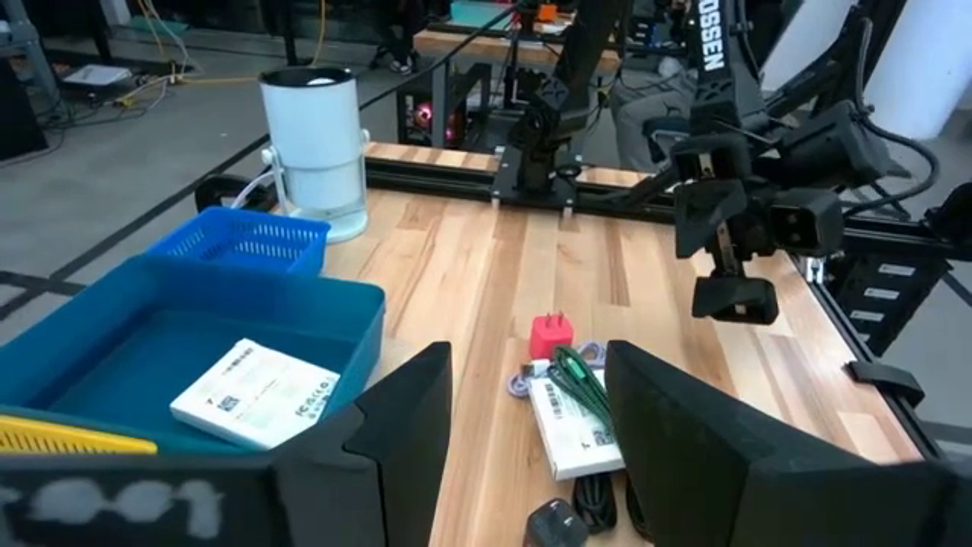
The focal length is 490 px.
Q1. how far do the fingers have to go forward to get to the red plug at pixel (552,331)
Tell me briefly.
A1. Looks like 0.315 metres.

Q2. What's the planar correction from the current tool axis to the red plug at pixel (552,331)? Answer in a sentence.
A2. Move the gripper 0.047 metres to the right and 0.147 metres down.

